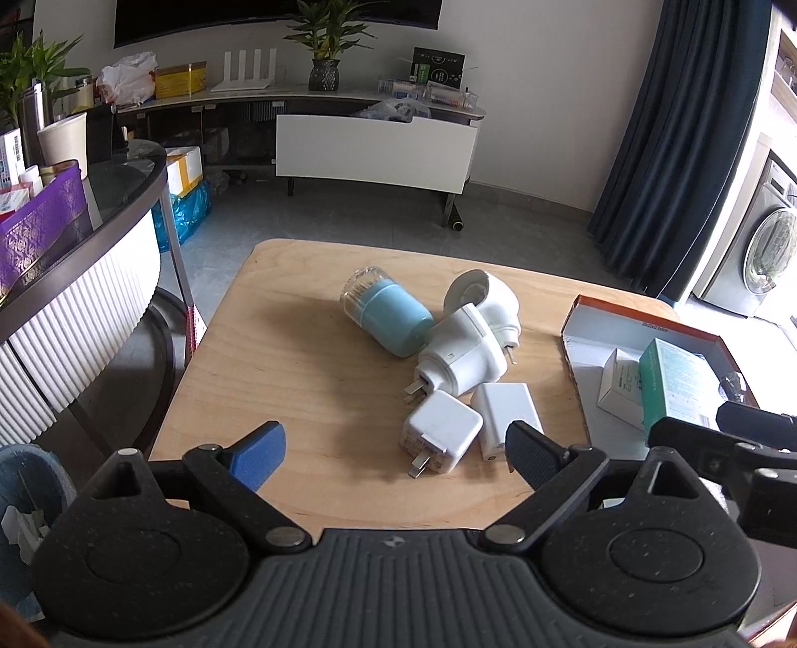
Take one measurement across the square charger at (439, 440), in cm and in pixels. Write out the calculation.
True size ≈ 4.0 cm
Edge pixels: (407, 418), (462, 456)
Apparent size = √((462 - 407)² + (456 - 418)²) = 67 px
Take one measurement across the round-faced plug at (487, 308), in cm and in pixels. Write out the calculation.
True size ≈ 7.1 cm
Edge pixels: (451, 282), (520, 332)
Apparent size = √((520 - 451)² + (332 - 282)²) = 85 px
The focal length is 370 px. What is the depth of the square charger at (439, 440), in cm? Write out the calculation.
Distance = focal length × true size / apparent size = 370 × 4.0 / 67 = 22.1 cm
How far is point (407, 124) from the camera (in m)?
0.923
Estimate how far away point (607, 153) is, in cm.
128.5
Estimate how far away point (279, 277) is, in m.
0.345
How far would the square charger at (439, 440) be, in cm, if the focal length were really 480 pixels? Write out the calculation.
Distance = focal length × true size / apparent size = 480 × 4.0 / 67 = 28.7 cm
